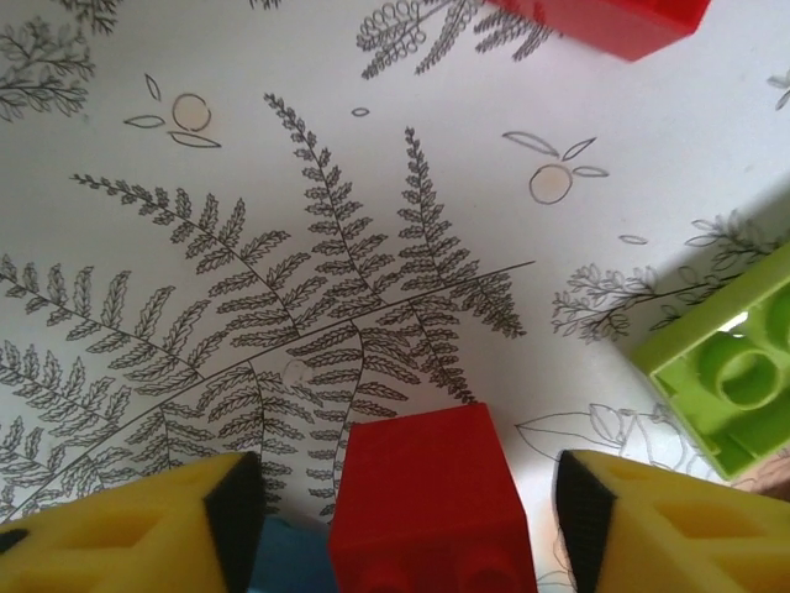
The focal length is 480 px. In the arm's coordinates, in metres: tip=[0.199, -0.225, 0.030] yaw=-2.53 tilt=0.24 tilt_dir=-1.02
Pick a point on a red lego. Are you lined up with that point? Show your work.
Red lego: pixel (432, 519)
Going straight down, the gripper lands at: (408, 473)
Offset right in the image ≈ 0.004 m
Offset up in the image ≈ 0.004 m
Image right, in the arm's axes = (cos(yaw), sin(yaw)) = (cos(-2.53), sin(-2.53)) = (-0.819, -0.574)
Image up, in the arm's axes = (-sin(yaw), cos(yaw)) = (0.574, -0.819)
Move = offset right × image right + offset up × image up = 0.004 × (-0.819, -0.574) + 0.004 × (0.574, -0.819) = (-0.001, -0.006) m
New position = tip + move = (0.199, -0.225) + (-0.001, -0.006) = (0.198, -0.231) m
Distance to move = √((-0.001)² + (-0.006)²) = 0.006 m
Lined up (within 0.02 m)? 0.006 < 0.02, so yes
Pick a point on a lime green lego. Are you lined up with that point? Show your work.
Lime green lego: pixel (720, 363)
Going straight down, the gripper lands at: (408, 473)
Offset right in the image ≈ 0.063 m
Offset up in the image ≈ 0.020 m
Image right, in the arm's axes = (cos(yaw), sin(yaw)) = (cos(-2.53), sin(-2.53)) = (-0.819, -0.574)
Image up, in the arm's axes = (-sin(yaw), cos(yaw)) = (0.574, -0.819)
Move = offset right × image right + offset up × image up = 0.063 × (-0.819, -0.574) + 0.020 × (0.574, -0.819) = (-0.040, -0.053) m
New position = tip + move = (0.199, -0.225) + (-0.040, -0.053) = (0.159, -0.278) m
Distance to move = √((-0.040)² + (-0.053)²) = 0.066 m
Lined up (within 0.02 m)? 0.066 ≥ 0.02, so no
